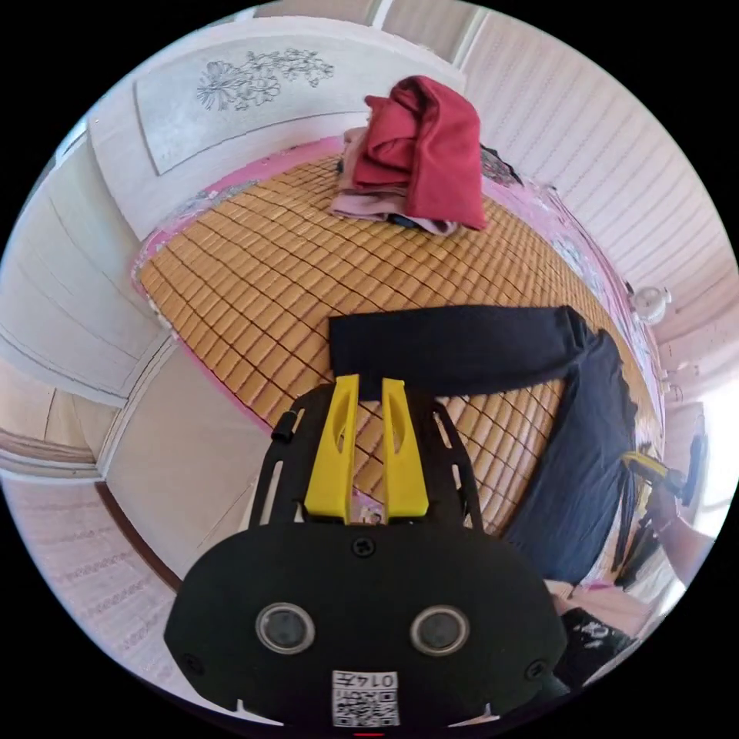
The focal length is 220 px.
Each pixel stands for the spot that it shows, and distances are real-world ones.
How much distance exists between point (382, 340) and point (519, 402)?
0.240 m

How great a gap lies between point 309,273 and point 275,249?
0.087 m

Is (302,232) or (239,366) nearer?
(239,366)

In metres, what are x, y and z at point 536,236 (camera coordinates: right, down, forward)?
(0.557, -0.471, 0.512)

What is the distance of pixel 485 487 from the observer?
0.832ft

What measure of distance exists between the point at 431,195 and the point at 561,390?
43.9cm

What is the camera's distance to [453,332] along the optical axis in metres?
0.310

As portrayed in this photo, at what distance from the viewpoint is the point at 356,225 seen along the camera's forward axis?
352 mm

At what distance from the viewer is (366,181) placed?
0.291 metres

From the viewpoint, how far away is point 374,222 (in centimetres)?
36.4

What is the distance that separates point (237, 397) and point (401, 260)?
330 millimetres

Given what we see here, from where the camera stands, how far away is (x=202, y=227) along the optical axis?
300 millimetres

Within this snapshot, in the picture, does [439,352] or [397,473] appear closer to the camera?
[397,473]

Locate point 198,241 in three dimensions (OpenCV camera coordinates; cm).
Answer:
(-33.7, -26.2, 28.9)

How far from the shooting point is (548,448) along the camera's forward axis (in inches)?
11.22

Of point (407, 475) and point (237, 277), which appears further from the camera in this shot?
point (237, 277)

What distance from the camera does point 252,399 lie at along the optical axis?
0.791 ft

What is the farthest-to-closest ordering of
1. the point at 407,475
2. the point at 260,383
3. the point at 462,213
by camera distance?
the point at 462,213 > the point at 260,383 > the point at 407,475

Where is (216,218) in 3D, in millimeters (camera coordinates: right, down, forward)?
(-328, -333, 311)

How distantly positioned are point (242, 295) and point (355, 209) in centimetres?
26.0

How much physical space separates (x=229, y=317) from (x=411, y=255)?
0.316 metres

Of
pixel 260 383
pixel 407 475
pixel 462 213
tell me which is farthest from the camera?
pixel 462 213

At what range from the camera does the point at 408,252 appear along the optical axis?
1.149ft
